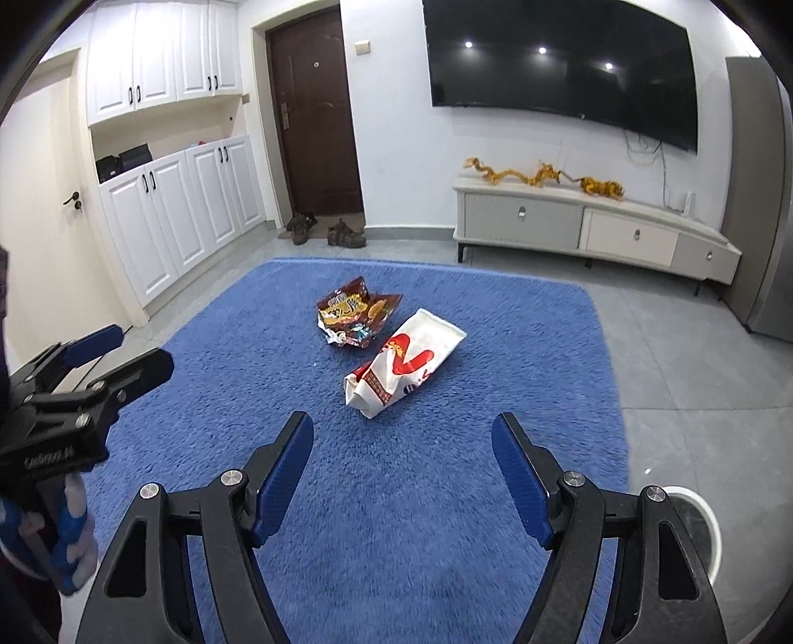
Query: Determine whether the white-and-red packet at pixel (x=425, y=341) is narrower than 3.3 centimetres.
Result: nope
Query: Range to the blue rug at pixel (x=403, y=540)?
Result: 17.7 centimetres
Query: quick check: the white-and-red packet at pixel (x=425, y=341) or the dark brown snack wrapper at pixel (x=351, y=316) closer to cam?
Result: the white-and-red packet
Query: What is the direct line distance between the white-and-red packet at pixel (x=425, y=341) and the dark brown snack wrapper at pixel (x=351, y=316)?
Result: 11.9 centimetres
